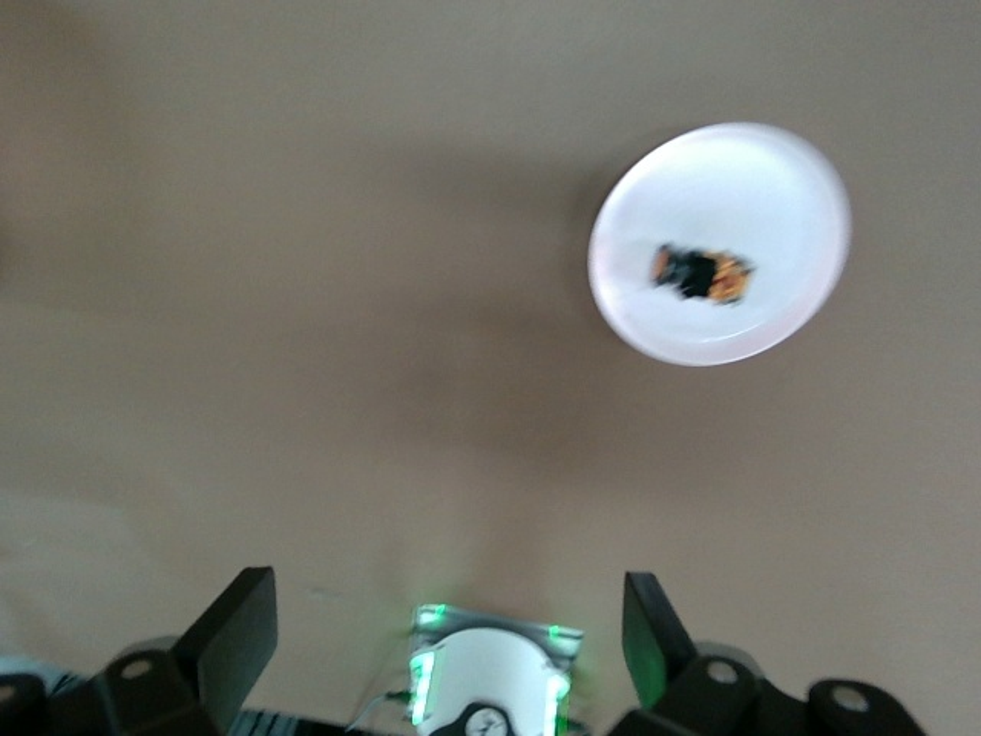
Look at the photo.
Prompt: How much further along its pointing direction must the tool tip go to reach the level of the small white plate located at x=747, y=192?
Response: 29.5 cm in the pointing direction.

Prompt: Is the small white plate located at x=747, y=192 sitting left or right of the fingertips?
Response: My answer: right.

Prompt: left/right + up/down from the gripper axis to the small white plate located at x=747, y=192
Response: It's 20.2 cm right and 15.9 cm up.

